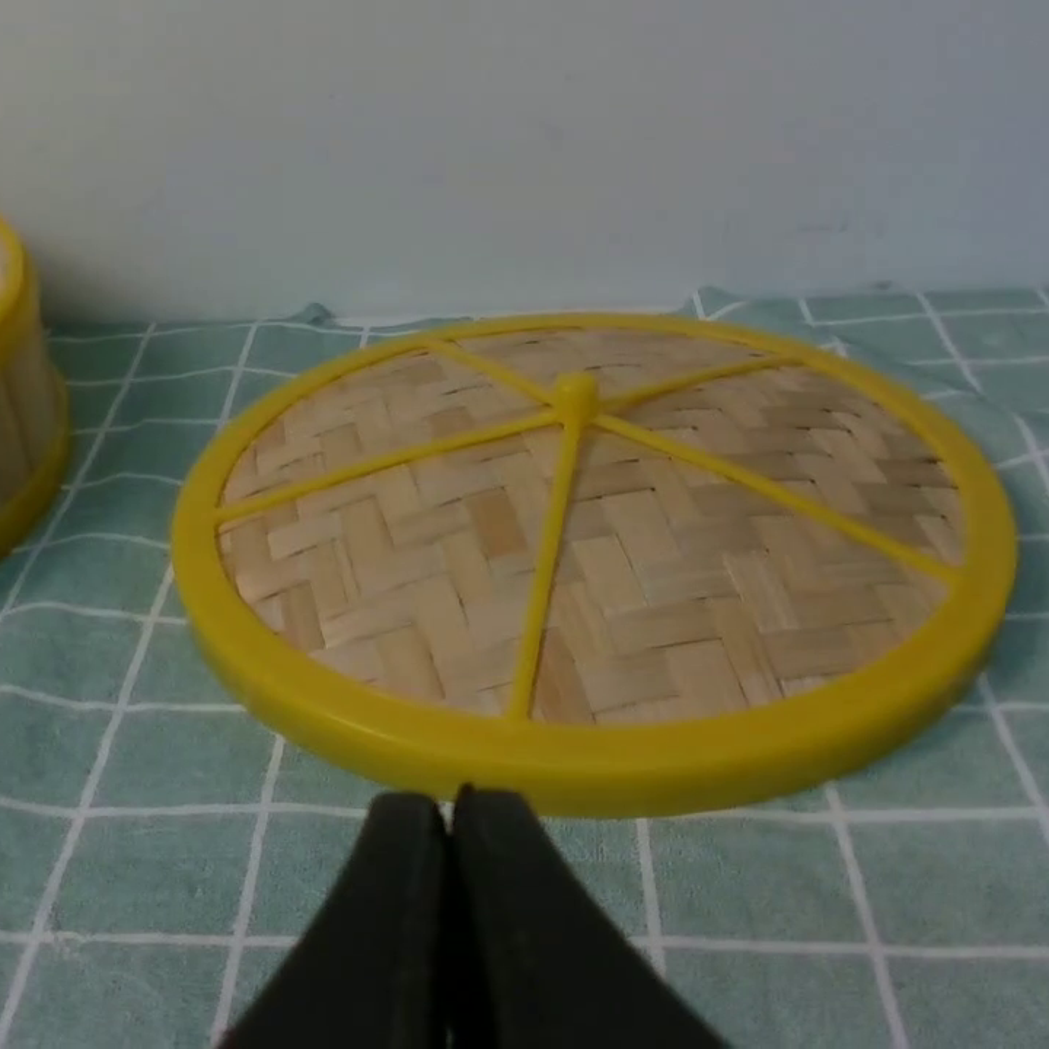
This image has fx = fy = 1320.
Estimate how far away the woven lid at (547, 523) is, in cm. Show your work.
True size ≈ 22.6 cm
Opposite edges: (210, 523), (965, 523)
Apparent size = 965 − 210 = 755 px
Distance = focal length × true size ÷ apparent size = 1320 × 22.6 ÷ 755 = 39.5 cm
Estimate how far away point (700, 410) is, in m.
0.424
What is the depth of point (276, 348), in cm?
55.2
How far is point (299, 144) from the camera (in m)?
0.539
